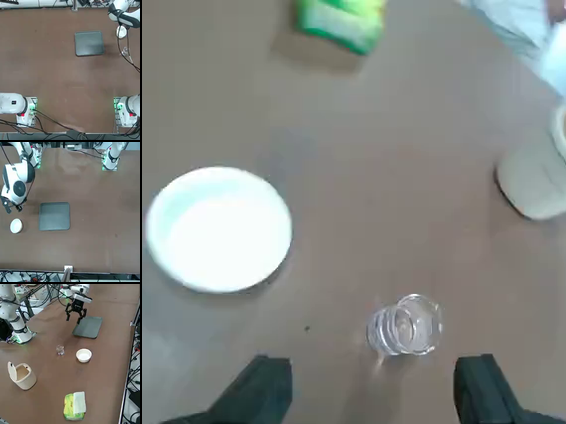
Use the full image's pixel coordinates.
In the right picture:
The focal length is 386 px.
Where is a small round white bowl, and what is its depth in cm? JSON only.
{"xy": [219, 227], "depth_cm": 38.7}
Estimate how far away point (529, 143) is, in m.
0.534
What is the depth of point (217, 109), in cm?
43.2
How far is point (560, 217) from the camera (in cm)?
64.9
